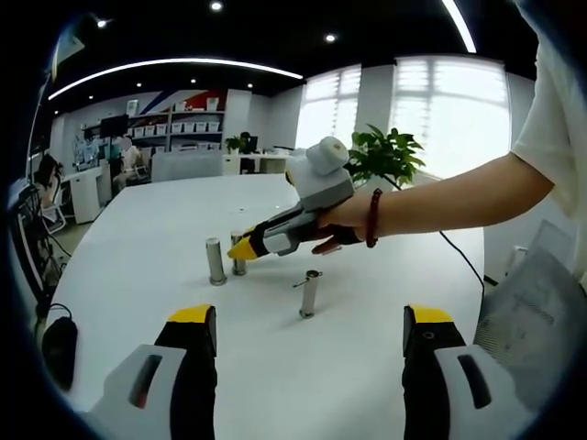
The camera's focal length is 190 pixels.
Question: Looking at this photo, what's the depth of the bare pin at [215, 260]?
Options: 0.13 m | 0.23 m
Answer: 0.23 m

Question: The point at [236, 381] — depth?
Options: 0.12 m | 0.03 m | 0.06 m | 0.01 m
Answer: 0.12 m

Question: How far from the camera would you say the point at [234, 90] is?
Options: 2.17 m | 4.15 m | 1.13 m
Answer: 4.15 m

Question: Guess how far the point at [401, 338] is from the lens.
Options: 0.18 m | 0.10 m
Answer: 0.18 m

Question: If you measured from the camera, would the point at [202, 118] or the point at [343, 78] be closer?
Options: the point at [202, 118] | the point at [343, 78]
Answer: the point at [343, 78]

